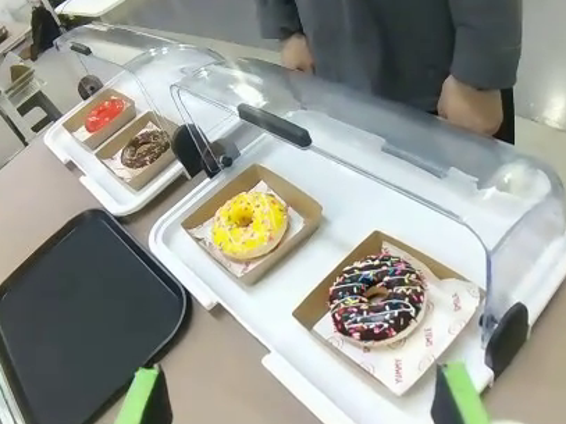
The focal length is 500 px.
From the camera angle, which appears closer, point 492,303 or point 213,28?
point 492,303

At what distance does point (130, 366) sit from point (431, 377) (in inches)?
13.28

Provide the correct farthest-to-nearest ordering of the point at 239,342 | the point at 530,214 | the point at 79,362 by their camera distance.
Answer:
1. the point at 79,362
2. the point at 239,342
3. the point at 530,214

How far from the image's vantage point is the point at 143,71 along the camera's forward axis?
642mm

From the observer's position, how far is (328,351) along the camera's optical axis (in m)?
0.47

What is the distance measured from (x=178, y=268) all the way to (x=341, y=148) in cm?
28.9

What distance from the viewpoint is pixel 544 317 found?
0.42m

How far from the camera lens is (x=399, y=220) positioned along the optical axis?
1.786 ft

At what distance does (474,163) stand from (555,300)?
0.17 metres

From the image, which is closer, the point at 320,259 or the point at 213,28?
the point at 320,259

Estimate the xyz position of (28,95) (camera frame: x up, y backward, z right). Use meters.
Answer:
(0.603, -2.306, -1.302)

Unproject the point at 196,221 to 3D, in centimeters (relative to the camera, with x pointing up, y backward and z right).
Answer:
(-1.2, -64.7, -11.2)

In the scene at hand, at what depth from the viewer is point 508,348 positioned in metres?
0.39

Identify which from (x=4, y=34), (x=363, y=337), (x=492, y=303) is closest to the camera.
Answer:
(x=492, y=303)

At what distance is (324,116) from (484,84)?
0.19 m

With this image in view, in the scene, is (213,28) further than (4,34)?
Yes

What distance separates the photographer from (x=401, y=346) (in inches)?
17.23

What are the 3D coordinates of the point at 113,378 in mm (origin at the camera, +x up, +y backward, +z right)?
(-194, -541, -198)

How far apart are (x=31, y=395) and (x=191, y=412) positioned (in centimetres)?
24.7

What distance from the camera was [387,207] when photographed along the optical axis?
22.22 inches

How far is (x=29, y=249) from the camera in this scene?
781 mm

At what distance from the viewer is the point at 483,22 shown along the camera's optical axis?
453 mm

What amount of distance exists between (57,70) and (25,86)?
0.91 metres
